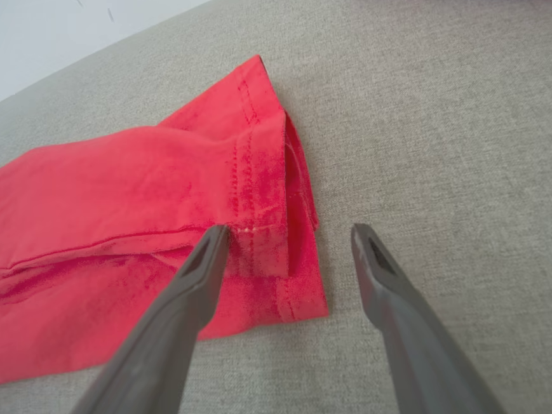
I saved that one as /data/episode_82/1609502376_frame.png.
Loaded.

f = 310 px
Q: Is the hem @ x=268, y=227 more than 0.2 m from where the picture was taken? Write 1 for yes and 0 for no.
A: 0
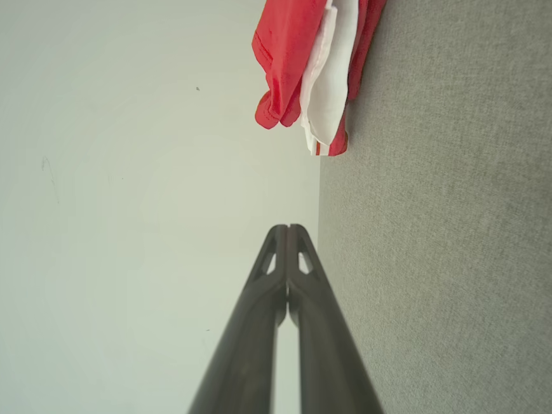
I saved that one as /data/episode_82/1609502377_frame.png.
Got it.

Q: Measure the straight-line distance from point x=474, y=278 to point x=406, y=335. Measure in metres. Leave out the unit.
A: 0.085
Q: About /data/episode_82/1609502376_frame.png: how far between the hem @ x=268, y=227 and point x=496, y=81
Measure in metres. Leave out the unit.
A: 0.124
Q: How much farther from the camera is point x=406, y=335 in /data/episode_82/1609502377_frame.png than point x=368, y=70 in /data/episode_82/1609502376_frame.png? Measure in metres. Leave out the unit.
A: 0.034
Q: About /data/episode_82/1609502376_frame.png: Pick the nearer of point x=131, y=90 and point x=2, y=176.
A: point x=2, y=176
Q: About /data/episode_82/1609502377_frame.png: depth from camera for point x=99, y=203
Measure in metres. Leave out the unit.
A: 0.660
